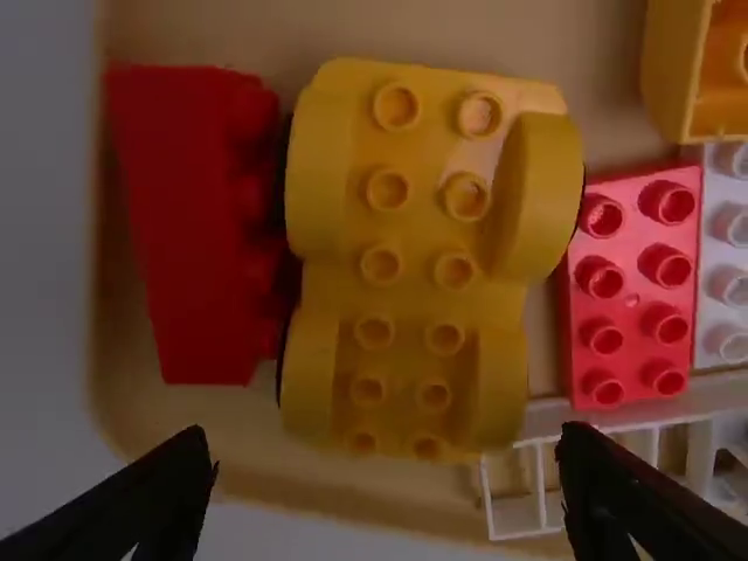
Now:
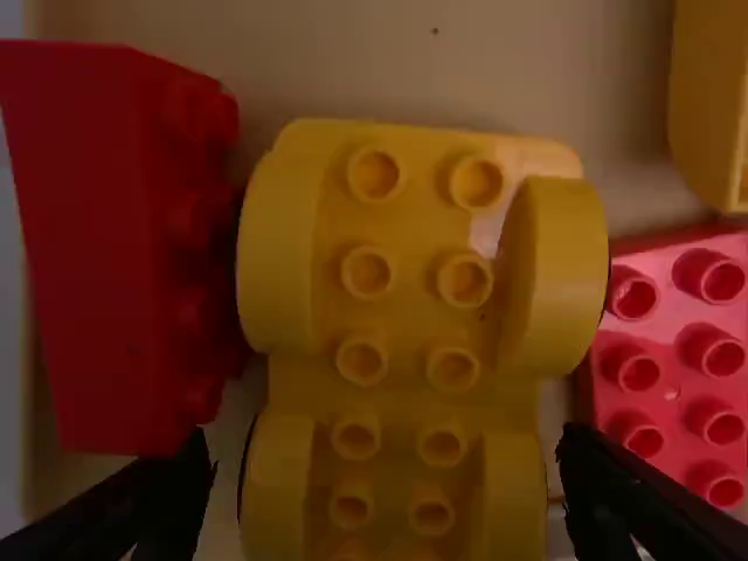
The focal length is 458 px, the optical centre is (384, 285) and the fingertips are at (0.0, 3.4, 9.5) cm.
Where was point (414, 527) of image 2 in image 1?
[420, 405]
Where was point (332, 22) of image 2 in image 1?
out of view
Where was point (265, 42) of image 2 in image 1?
out of view
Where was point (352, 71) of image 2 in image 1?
[377, 20]
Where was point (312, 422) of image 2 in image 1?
[338, 318]
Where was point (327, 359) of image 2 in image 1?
[354, 264]
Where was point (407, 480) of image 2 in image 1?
[415, 366]
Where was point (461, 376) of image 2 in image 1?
[461, 279]
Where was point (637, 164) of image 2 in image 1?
[613, 107]
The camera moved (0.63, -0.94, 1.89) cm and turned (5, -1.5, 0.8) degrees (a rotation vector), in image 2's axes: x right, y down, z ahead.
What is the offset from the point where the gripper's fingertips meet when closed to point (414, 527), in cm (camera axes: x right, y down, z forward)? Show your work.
Same point in image 1: (420, 405)
Lens distortion: small
With the camera's turn undone = (420, 405) rotated by (-5, 1.5, -0.8) degrees = (435, 449)
Shift in y = 449 - 527 = -78 px
Pixels from centre = 449 - 285 = 164 px
Depth = (focal length × move down - pixels from centre × move ahead) / shift = (458 × (-0.94) - 164 × 1.89) / (-78) = (-430.52 - 309.96) / (-78) = -740.48 / (-78) = 9.5 cm
Right of the camera = (x - centre x) × depth / focal length = (414 - 384) × 9.5 / 458 = 0.6 cm
Down from the camera = (y - centre y) × depth / focal length = (527 - 285) × 9.5 / 458 = 5.0 cm
From the fingertips = (right, down, depth) - fingertips = (0.6, 5.0, 9.5) - (0.0, 3.4, 9.5) = (0.6, 1.6, 0.0) cm
Between the fingers? maybe
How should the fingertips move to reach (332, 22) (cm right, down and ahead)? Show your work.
Same point in image 1: out of view, so can't triangulate
Estimated depth ≈ 8.6 cm
Right of the camera = (x - centre x) × depth / focal length = (332 - 384) × 8.6 / 458 = -1.0 cm
Down from the camera = (y - centre y) × depth / focal length = (22 - 285) × 8.6 / 458 = -4.9 cm
From the fingertips = (right, down, depth) - fingertips = (-1.0, -4.9, 8.6) - (0.0, 3.4, 9.5) = (-1.0, -8.3, -0.9) cm
Between the fingers? no
